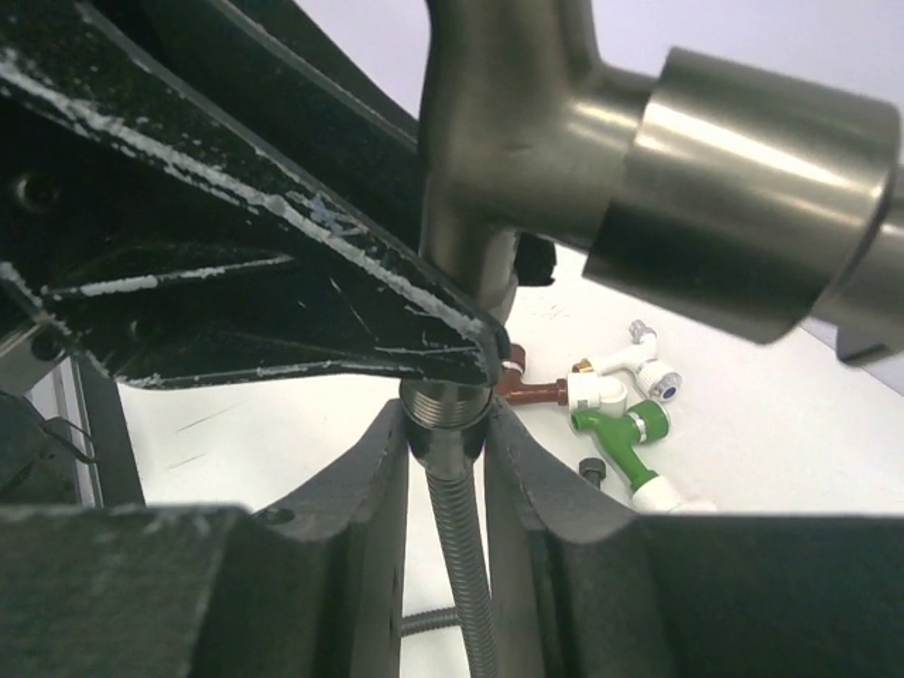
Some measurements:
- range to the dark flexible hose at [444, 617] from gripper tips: 33.1 cm
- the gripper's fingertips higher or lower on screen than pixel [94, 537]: higher
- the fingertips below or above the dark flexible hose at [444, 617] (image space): above
